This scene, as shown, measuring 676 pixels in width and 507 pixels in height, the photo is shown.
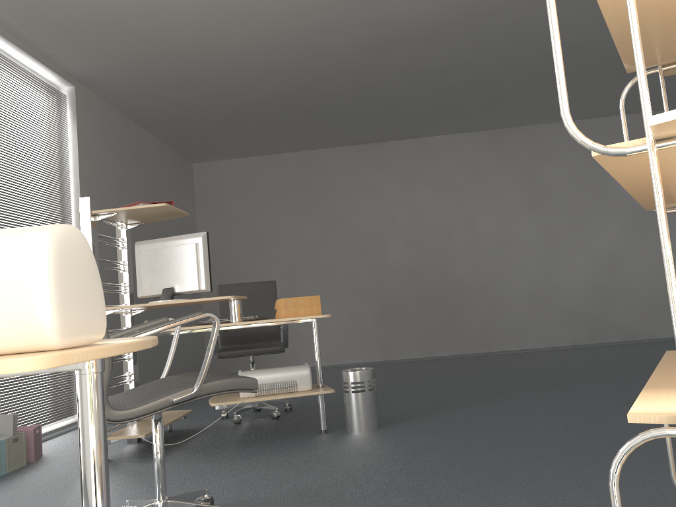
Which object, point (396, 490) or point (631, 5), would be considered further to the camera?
point (396, 490)

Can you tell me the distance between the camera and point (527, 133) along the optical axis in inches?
310

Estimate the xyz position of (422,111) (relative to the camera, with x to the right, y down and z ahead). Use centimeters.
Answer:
(100, -168, 693)

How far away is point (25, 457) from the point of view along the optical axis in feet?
11.4

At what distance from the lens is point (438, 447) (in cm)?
302

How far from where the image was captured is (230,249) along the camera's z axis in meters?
8.12

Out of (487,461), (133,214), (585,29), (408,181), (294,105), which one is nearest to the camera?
(487,461)

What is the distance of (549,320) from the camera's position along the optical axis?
301 inches

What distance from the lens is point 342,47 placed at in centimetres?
505

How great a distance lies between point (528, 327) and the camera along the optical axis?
25.1 feet

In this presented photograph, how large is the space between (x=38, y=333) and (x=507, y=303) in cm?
752

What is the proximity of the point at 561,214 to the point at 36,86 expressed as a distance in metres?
6.23

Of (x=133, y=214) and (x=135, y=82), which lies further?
(x=135, y=82)

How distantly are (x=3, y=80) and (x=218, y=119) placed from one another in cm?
253

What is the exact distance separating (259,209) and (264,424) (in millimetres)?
4452

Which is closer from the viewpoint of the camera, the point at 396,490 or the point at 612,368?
the point at 396,490

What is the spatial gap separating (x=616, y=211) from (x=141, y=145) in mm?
6003

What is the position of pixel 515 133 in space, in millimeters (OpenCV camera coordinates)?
(2400, -1626, 7899)

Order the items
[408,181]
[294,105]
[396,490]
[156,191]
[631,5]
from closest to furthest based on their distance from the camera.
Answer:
[631,5] → [396,490] → [294,105] → [156,191] → [408,181]

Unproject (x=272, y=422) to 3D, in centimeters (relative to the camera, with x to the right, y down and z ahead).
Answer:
(-47, 120, 418)

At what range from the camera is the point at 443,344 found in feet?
25.4

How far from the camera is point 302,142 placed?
775 centimetres

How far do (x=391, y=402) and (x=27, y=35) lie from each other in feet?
12.9
